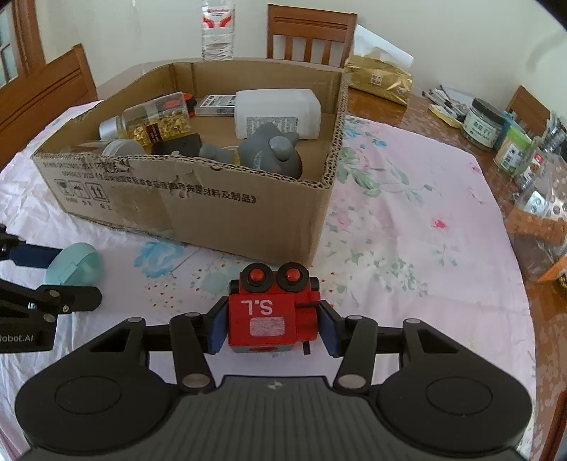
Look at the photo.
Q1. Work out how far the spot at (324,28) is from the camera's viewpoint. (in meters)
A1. ~0.84 meters.

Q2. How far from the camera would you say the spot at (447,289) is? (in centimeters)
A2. ~18 centimeters.

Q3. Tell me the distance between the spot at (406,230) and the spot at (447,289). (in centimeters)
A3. ~6 centimeters.

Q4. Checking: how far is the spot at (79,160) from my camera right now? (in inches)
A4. ~5 inches.

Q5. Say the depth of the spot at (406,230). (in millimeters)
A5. ~210 millimeters.

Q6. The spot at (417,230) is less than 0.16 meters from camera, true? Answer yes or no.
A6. No.

